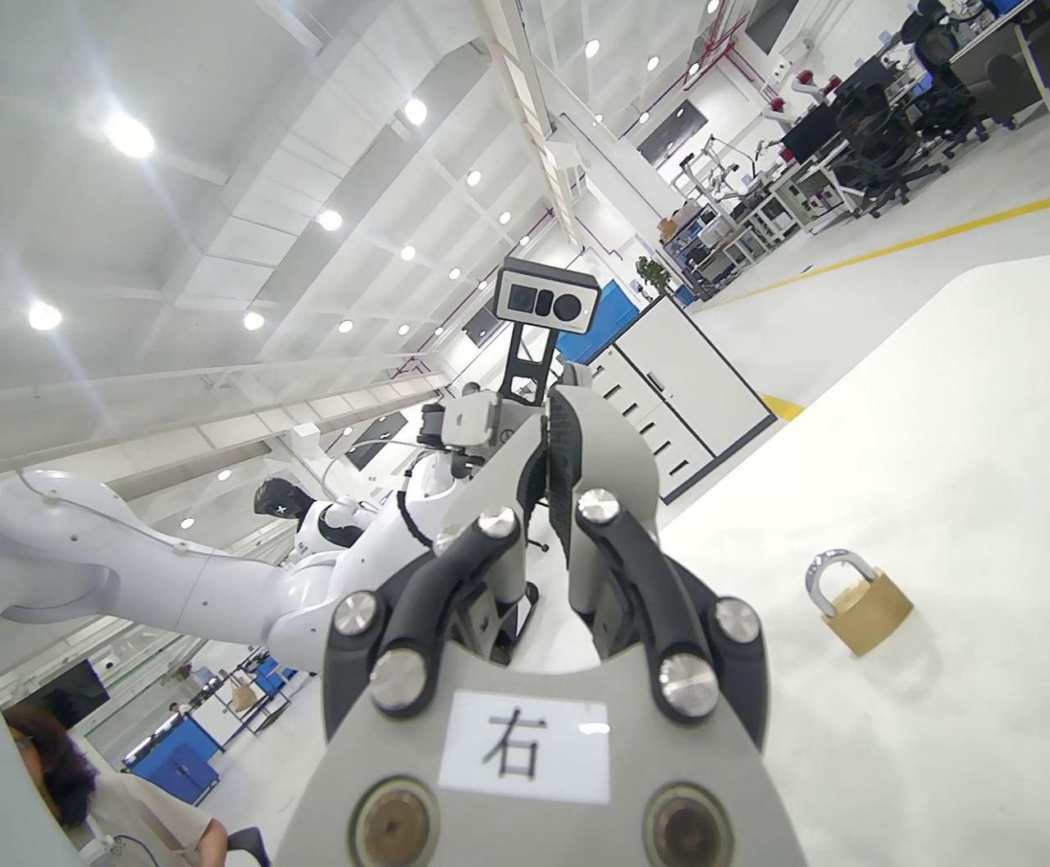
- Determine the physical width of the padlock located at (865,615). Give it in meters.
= 0.043
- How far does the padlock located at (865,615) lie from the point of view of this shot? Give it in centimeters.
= 21.3
